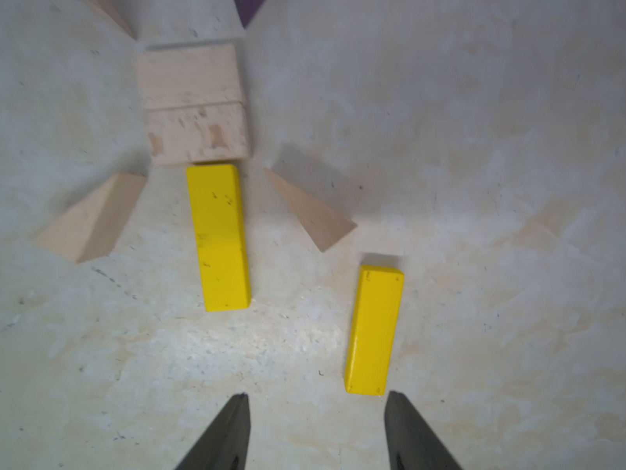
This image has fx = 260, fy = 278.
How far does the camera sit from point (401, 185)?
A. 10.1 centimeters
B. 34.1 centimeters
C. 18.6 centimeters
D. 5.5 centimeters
C. 18.6 centimeters

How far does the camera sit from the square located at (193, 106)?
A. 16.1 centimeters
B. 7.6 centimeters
A. 16.1 centimeters

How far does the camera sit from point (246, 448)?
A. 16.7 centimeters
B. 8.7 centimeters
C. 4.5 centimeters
B. 8.7 centimeters

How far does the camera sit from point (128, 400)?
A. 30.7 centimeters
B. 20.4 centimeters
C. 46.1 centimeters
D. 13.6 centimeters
B. 20.4 centimeters

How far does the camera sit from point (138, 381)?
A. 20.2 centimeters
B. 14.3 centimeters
A. 20.2 centimeters

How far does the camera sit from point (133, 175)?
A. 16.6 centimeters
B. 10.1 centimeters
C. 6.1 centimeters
A. 16.6 centimeters

